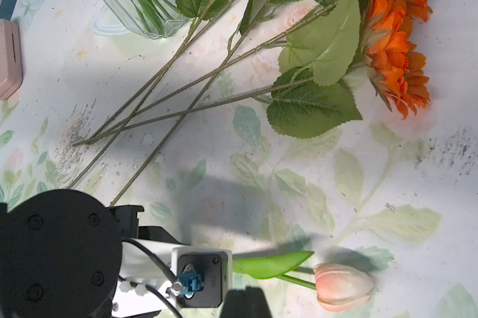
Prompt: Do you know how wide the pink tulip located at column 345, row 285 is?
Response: I'd put it at 4.7 centimetres.

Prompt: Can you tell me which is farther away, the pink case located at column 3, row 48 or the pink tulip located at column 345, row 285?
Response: The pink case is further.

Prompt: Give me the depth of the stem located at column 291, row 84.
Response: I'd estimate 29.8 centimetres.

